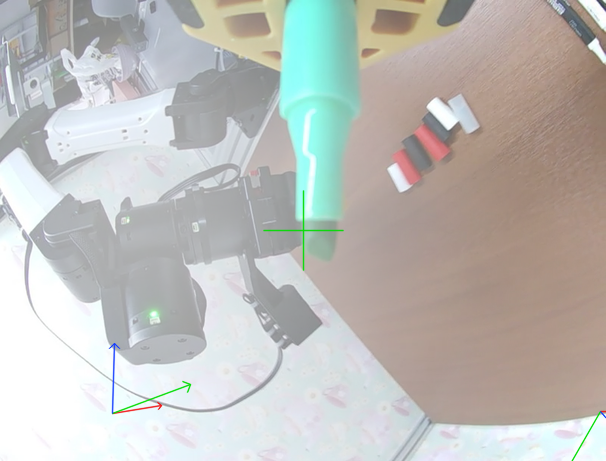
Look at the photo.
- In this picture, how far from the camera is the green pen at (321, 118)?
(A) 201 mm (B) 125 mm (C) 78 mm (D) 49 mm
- D
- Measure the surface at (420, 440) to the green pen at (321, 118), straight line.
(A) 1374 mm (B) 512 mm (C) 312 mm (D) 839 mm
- D
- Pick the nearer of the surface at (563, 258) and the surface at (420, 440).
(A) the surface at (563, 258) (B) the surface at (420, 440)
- A
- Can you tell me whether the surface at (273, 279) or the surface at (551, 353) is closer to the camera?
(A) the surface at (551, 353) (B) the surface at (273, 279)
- A
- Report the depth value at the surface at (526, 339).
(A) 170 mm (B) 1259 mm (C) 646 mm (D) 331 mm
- D
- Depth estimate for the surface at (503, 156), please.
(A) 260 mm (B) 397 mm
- A
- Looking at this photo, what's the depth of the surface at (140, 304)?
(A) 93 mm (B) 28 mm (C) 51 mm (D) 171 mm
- D
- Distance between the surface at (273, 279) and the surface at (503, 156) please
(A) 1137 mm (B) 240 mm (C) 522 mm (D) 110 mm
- C
